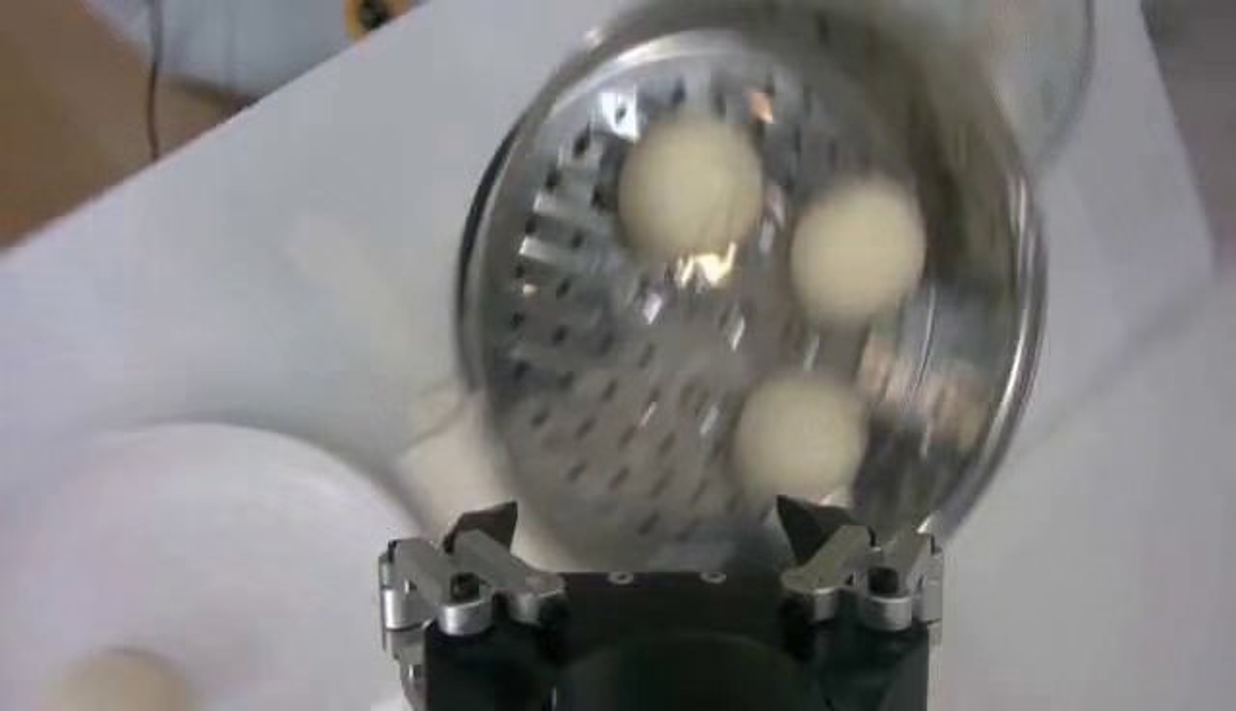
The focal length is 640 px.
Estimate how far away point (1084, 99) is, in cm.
59.4
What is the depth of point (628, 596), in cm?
15.7
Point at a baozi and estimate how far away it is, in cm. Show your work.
Pixel: (688, 186)
Edges: (689, 109), (689, 255)
Apparent size = 255 - 109 = 146 px
True size ≈ 7.7 cm
Depth = focal length * true size / apparent size = 640 * 7.7 / 146 = 33.8 cm
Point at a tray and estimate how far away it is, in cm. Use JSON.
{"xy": [582, 366], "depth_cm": 33.6}
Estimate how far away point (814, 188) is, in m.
0.36
